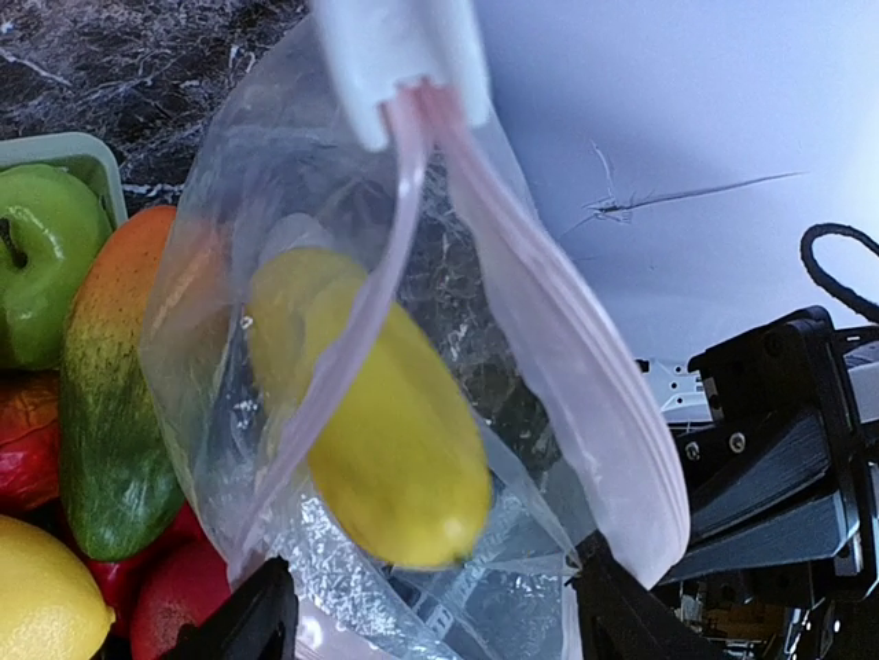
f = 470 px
Tell me how much farther the gripper must advance to line up with the green apple at (52, 219).
=> 0.064 m
In this picture, the green apple at (52, 219) is left of the gripper or right?
=> Left
Identify whether the end effector should move up or down in the wrist image to point at the lemon at (74, 612).
=> Down
left or right of the gripper, the lemon at (74, 612)?
=> Left
